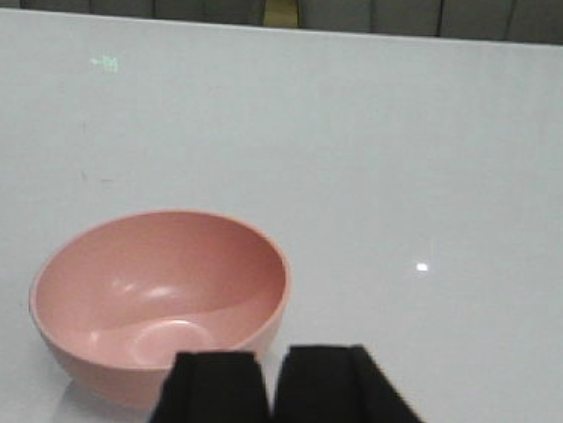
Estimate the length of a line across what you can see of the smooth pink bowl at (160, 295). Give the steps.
True size ~ 13.3 cm
Edges: (50, 348), (279, 249)
Size in pixels = sqrt((279 - 50)**2 + (348 - 249)**2) = 249 px
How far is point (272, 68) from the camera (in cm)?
78.9
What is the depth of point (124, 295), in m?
0.435
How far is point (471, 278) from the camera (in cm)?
48.1
